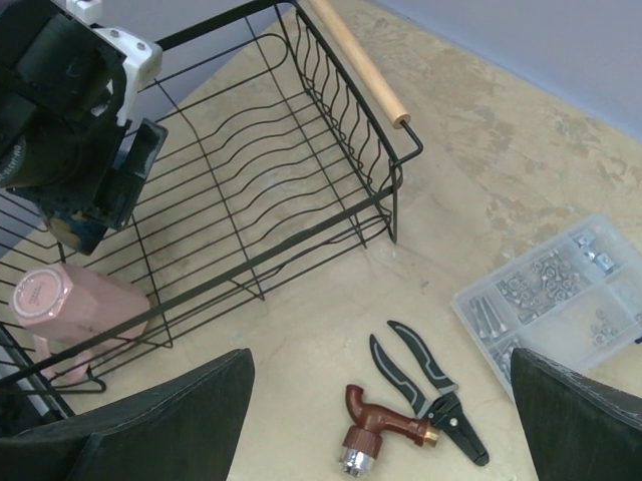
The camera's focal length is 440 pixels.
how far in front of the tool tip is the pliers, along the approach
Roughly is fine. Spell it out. one hundred thirty-five millimetres
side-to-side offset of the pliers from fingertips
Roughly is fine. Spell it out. sixty-six millimetres right
